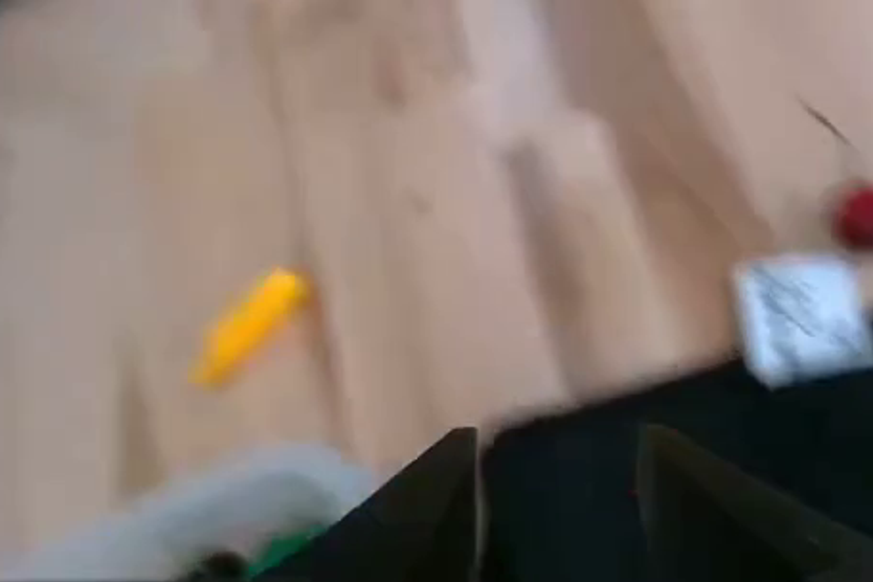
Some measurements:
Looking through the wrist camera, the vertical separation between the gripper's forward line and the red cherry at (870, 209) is 2.7 centimetres up.
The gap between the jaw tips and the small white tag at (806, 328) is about 13.3 centimetres.
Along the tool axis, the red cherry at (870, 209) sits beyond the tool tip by 11.0 centimetres.
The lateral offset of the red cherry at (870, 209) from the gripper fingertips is 10.8 centimetres right.
